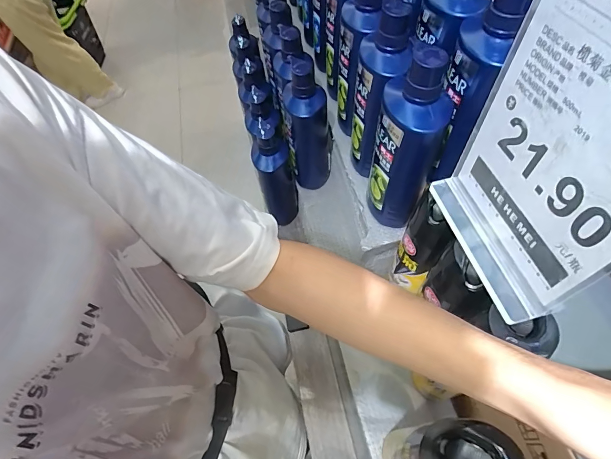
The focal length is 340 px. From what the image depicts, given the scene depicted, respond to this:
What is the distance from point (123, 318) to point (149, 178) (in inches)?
4.27

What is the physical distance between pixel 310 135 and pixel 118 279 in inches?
15.62

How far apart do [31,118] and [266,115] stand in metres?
0.451

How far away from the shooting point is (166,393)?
0.912 feet

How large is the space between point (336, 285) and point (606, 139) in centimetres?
18.9

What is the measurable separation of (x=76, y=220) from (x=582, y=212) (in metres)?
0.327

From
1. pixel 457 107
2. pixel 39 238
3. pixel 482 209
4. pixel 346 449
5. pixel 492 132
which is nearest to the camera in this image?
pixel 39 238

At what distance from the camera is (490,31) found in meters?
0.312

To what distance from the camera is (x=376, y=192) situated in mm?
448

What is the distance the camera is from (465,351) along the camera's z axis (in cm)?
20.9

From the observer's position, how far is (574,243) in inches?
8.87

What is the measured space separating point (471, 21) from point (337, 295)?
30.6 centimetres

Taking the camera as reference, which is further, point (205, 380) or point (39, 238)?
point (205, 380)

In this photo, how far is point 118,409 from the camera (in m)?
0.231

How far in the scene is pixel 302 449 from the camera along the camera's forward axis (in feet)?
1.794

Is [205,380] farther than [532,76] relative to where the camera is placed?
Yes

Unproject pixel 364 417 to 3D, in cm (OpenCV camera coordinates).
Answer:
(8.5, 27.1, 49.2)

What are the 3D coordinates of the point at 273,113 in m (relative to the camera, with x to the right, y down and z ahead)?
(-0.060, -0.220, 0.645)

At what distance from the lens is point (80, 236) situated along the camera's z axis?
228 millimetres

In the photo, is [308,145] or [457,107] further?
[308,145]

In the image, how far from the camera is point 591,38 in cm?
18.3

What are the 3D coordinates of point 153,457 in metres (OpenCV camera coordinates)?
(-0.121, 0.181, 0.271)

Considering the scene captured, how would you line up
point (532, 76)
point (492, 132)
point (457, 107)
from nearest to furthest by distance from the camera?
1. point (532, 76)
2. point (492, 132)
3. point (457, 107)
